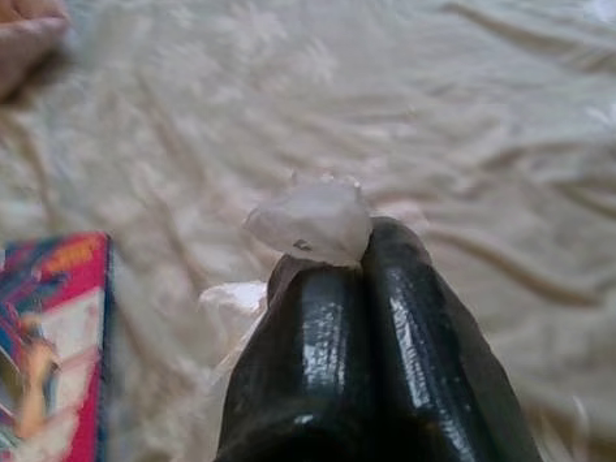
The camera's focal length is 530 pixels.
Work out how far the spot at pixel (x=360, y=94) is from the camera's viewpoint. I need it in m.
Looks like 0.508 meters.

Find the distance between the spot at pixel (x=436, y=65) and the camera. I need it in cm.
Roughly 53.6 centimeters.

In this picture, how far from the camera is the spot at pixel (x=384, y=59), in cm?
About 54.4 centimeters from the camera.

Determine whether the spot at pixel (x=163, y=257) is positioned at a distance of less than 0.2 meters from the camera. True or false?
false

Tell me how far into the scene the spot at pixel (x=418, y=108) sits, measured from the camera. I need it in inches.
19.4 inches or so.

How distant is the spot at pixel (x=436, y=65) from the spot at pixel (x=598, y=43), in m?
The distance is about 0.180 meters.

